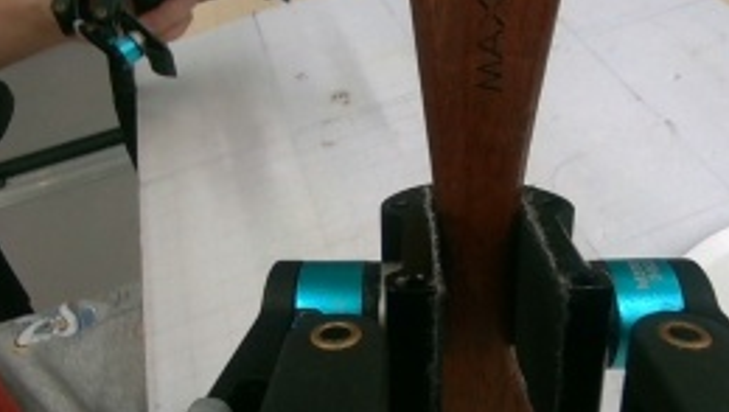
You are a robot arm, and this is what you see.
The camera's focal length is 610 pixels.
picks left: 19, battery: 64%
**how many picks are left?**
19 picks

**What's the distance to the spot at x=99, y=197 from the camera position in millimeters? Digits only.**
1413

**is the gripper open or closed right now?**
It's closed on the object between its jaws.

**Depth-wise, which is further back, the handle at x=489, y=49 or the spot at x=102, y=211?**
spot at x=102, y=211

**Which is nearer in depth, the spot at x=119, y=175 or the spot at x=486, y=68?**
spot at x=486, y=68

**Camera-to-spot at x=413, y=91 range in millimeters? Digits only.**
488

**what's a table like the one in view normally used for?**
Working or putting things on.

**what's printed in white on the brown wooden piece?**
The lettering on the brown wooden piece is dark, not white.

